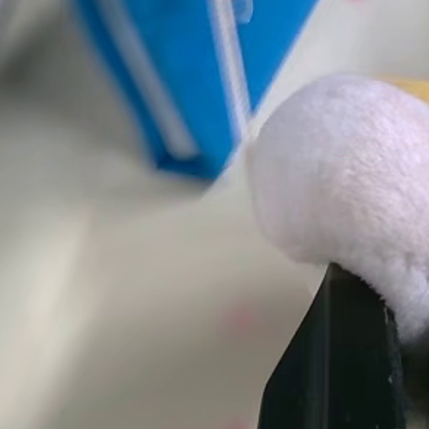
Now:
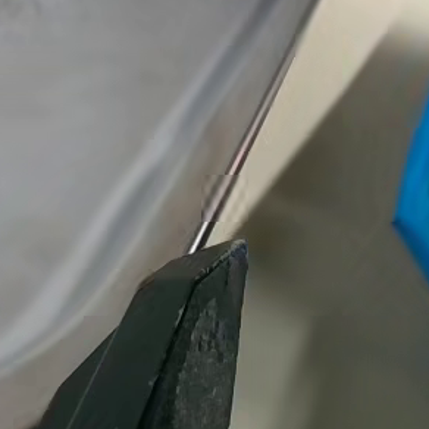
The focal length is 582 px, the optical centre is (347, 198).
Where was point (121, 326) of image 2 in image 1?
on the gripper
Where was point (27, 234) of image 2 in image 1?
out of view
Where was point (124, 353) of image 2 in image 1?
on the gripper
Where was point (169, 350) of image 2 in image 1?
on the gripper
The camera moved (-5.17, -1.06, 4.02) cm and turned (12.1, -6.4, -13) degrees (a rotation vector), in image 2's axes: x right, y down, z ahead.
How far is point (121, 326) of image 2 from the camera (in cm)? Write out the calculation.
Match in image 1: it moves with the camera, so can't triangulate
Estimated depth ≈ 6.7 cm
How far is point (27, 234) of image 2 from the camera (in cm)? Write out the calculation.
Match in image 1: out of view, so can't triangulate
Estimated depth ≈ 13.2 cm
